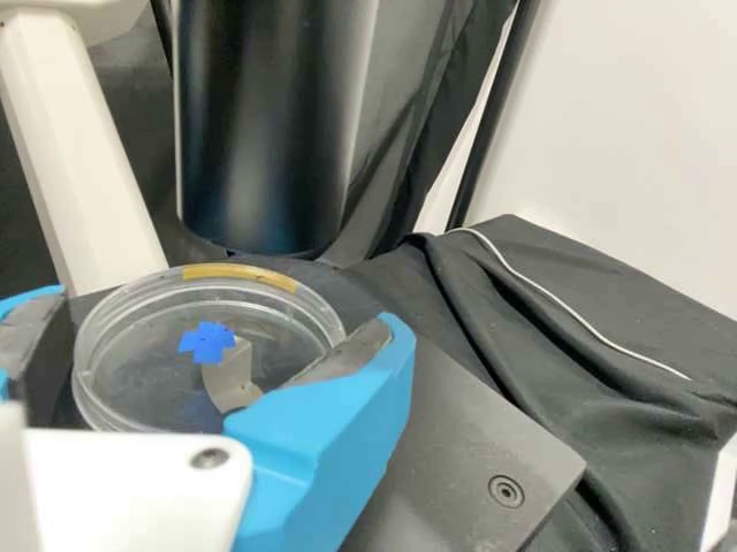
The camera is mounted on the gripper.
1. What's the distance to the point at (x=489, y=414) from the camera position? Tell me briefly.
It's about 201 millimeters away.
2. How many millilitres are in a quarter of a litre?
250 millilitres
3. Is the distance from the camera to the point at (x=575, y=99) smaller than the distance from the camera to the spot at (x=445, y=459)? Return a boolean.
false
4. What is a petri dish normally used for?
It is normally used for growing and observing cells or microorganisms in a lab.
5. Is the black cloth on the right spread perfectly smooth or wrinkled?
Wrinkled
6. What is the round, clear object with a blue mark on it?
A petri dish
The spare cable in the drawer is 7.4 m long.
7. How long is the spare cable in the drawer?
7.4 m
